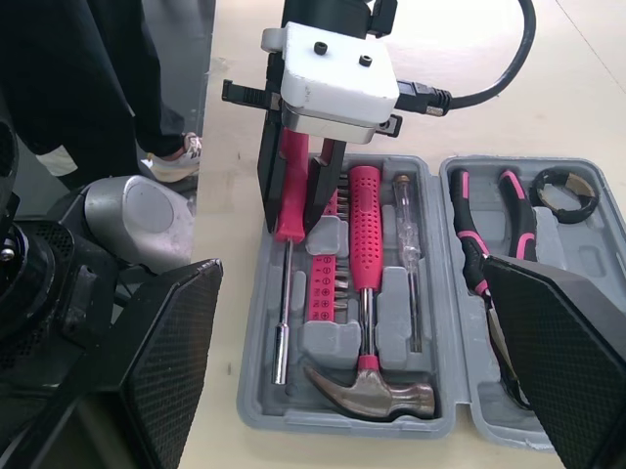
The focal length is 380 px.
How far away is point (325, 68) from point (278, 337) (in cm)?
15.1

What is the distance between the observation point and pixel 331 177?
0.235m

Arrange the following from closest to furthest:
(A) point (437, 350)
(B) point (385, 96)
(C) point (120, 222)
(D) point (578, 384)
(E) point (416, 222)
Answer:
(D) point (578, 384)
(B) point (385, 96)
(A) point (437, 350)
(E) point (416, 222)
(C) point (120, 222)

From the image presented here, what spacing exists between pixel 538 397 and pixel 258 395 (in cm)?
16.8

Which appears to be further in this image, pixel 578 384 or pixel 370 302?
pixel 370 302

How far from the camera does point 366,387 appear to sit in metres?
0.213

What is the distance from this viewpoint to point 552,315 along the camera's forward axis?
2.74 inches

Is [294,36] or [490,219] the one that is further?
[490,219]

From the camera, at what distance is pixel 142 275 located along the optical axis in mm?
408

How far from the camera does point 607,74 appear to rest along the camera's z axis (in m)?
0.368

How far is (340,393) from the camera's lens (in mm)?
211

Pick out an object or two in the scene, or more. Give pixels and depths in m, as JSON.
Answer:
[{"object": "hammer", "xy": [367, 392], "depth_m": 0.211}, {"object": "slim tester screwdriver", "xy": [410, 254], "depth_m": 0.254}, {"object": "black tape roll", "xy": [559, 191], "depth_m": 0.283}]

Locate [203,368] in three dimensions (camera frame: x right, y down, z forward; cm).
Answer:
(-2.4, 2.9, 8.7)

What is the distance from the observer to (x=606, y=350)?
5.8 centimetres

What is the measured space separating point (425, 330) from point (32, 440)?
209 millimetres

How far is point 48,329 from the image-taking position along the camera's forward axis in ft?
0.911

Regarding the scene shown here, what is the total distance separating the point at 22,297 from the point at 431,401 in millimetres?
269

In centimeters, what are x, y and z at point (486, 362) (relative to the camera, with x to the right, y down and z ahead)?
(9.9, 7.1, 21.8)
